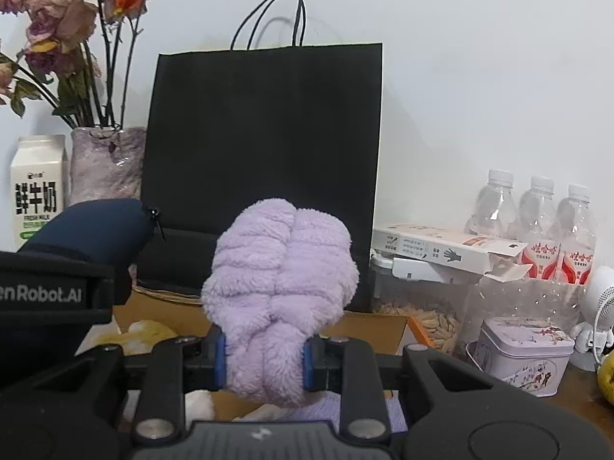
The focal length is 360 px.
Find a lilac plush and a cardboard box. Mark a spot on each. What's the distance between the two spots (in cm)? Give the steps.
Lilac plush: at (281, 271), depth ≈ 13.3 cm
Cardboard box: at (378, 325), depth ≈ 32.9 cm
Gap in the image plane ≈ 12.7 cm
Depth gap = 32.9 - 13.3 = 19.6 cm
Distance = sqrt(gap in the image plane^2 + depth gap^2) = sqrt(12.7^2 + 19.6^2) = 23.4 cm
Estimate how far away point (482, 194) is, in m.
0.383
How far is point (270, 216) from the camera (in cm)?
15.1
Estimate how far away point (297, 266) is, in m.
0.132
